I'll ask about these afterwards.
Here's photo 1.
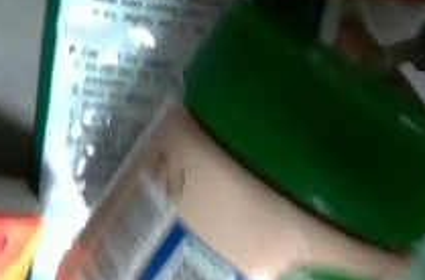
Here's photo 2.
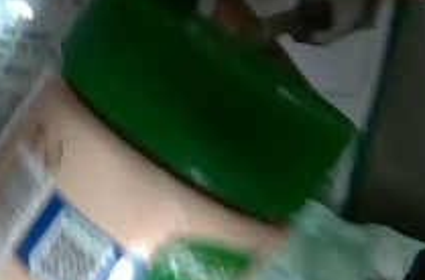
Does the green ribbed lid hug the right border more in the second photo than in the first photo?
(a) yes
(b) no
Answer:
b
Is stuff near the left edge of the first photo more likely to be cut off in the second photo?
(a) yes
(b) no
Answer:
a
